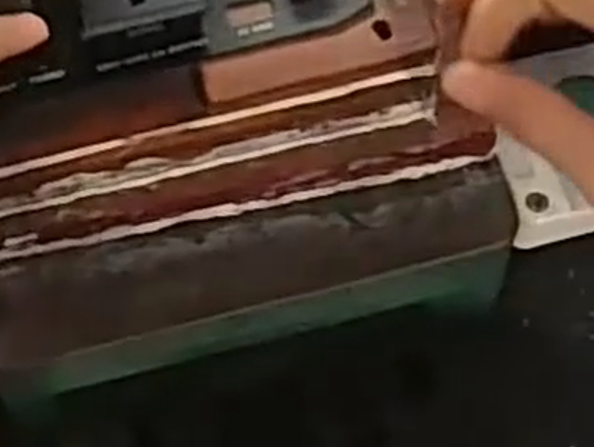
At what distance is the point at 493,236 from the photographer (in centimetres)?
38.4

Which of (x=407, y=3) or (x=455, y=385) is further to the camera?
(x=455, y=385)

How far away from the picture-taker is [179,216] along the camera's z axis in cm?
38.7

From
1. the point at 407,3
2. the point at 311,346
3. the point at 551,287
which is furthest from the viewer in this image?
the point at 551,287

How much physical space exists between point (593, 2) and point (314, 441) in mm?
181

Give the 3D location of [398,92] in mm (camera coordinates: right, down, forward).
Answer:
(33, -42, 363)

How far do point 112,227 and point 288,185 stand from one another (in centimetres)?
6.3

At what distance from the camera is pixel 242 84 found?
352 mm

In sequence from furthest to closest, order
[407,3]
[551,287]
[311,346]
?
[551,287] → [311,346] → [407,3]

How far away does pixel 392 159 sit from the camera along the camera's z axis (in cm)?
38.3

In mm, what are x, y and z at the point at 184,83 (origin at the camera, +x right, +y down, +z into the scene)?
(-36, -45, 356)

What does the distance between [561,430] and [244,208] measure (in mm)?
147

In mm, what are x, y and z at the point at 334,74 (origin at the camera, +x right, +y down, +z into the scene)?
(12, -47, 353)

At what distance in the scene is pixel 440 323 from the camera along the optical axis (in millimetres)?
426

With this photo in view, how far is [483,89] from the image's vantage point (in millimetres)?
314

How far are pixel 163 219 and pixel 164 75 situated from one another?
0.055 metres

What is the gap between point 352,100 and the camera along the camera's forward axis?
360 mm

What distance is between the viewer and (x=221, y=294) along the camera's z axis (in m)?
0.378

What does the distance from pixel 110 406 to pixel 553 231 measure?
17.0cm

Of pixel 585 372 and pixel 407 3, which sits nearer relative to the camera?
pixel 407 3

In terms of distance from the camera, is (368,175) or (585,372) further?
(585,372)

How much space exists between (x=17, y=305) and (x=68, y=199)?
42 mm

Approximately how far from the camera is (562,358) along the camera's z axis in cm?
42.9
